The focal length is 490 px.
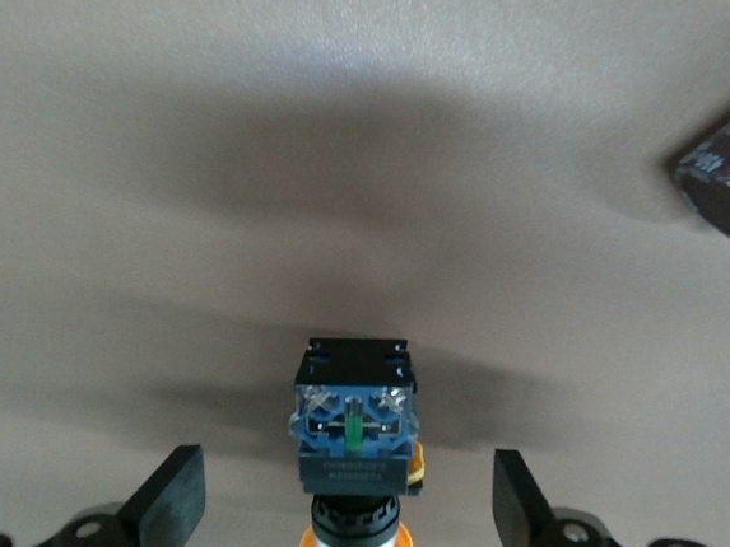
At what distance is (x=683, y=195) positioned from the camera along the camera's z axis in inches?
5.47

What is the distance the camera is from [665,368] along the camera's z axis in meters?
0.16

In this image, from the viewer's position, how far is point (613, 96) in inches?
5.23

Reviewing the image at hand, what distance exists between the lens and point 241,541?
19.2 cm

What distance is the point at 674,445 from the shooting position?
0.17 m

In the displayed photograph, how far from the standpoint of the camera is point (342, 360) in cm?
14.7

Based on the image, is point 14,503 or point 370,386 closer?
point 370,386

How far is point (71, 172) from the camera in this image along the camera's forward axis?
0.473 ft

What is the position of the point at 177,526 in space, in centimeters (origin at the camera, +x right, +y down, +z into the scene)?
(-5.0, 6.8, 13.3)

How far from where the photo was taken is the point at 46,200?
14.7cm

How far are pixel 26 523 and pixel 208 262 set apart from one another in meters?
0.13

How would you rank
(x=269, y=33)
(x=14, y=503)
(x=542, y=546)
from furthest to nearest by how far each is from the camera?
1. (x=14, y=503)
2. (x=269, y=33)
3. (x=542, y=546)

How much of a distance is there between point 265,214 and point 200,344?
1.96 inches

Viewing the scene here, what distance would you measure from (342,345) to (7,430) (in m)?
0.12

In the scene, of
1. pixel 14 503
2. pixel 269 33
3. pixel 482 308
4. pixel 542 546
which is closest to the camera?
pixel 542 546

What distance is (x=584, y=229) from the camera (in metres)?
0.15

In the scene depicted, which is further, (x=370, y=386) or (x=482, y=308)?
(x=482, y=308)

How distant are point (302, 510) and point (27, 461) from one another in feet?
0.33

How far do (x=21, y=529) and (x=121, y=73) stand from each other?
0.576ft

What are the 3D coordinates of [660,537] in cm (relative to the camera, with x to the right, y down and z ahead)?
(11.7, 10.5, 18.8)

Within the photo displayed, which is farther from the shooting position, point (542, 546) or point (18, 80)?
point (18, 80)

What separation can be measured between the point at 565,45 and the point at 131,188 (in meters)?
0.13

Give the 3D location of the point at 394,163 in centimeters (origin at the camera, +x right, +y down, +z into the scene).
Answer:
(0.8, -3.1, 14.1)
